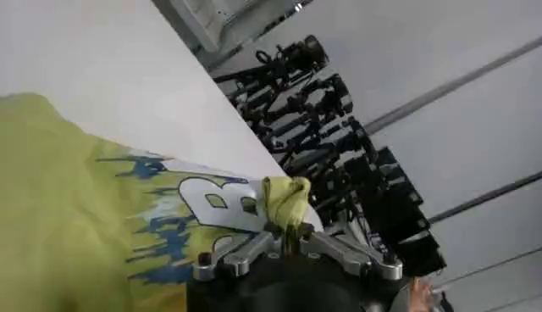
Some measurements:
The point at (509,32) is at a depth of 167.3 cm.
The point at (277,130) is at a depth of 133.1 cm.
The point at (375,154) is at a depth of 136.1 cm.
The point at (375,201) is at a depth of 184.7 cm.
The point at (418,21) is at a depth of 156.3 cm.
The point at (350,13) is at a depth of 148.9 cm.
